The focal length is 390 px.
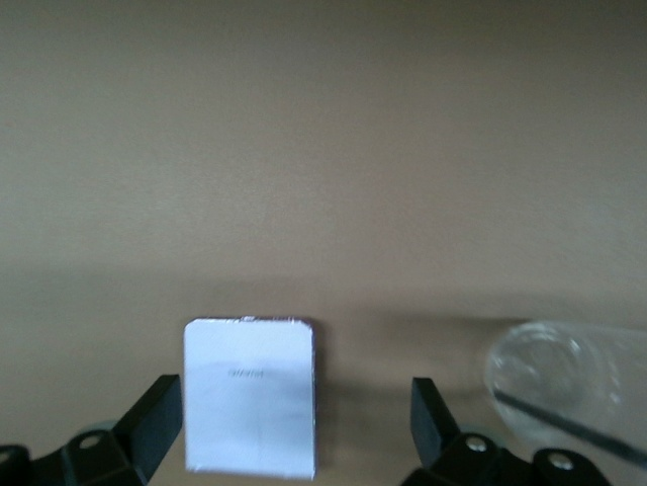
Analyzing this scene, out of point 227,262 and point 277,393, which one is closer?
point 277,393

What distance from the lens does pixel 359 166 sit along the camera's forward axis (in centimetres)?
22.5

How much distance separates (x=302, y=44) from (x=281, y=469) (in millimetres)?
241

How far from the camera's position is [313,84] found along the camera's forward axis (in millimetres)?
229

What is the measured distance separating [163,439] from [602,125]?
0.850 feet

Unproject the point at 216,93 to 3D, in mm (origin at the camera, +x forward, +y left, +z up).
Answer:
(235, 66, 91)

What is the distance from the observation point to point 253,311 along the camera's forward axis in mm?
229

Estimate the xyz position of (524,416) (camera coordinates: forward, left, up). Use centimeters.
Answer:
(21.3, -10.9, -9.4)

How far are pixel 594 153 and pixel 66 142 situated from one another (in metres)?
0.313

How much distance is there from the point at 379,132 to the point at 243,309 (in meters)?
0.130

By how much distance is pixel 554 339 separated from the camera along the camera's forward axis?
21.2 centimetres

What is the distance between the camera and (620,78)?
0.213 m

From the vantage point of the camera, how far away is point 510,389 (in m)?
0.214

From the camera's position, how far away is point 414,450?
0.716 ft

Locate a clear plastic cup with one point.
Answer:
[567,381]

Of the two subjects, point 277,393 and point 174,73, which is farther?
point 174,73

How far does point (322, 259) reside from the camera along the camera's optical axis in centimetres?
22.6
